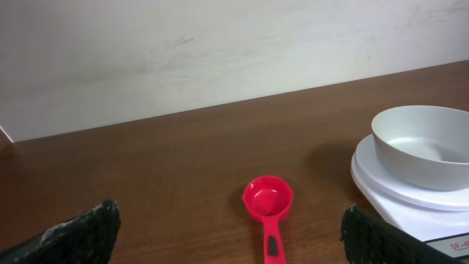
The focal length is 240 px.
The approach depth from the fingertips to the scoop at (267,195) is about 16.9 centimeters.
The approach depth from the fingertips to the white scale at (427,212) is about 11.0 centimeters.
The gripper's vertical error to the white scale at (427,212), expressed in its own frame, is 10.7 centimeters down.
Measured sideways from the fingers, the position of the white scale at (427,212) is 19.8 centimeters right.
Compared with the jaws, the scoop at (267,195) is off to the right.
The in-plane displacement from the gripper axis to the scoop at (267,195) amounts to 4.3 centimeters right and 13.5 centimeters down.
